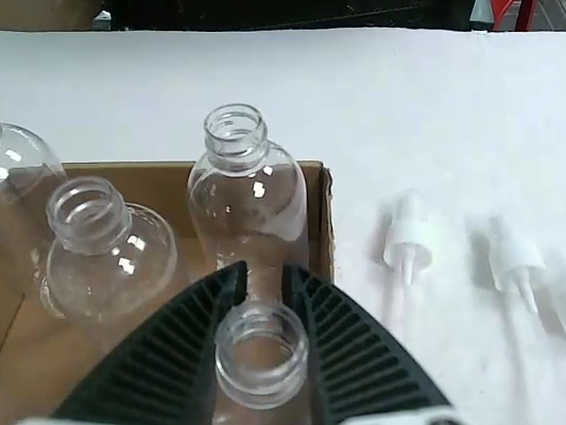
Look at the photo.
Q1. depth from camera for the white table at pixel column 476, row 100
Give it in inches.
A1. ~13.8 inches

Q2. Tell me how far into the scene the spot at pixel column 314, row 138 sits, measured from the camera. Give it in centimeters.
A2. ~33.5 centimeters

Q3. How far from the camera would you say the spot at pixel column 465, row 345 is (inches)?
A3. ~8.7 inches

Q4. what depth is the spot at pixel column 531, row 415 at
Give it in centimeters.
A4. ~20.0 centimeters

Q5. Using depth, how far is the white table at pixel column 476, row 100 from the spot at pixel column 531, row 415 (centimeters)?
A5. ~22.9 centimeters

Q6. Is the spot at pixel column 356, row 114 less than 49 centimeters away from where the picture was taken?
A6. yes

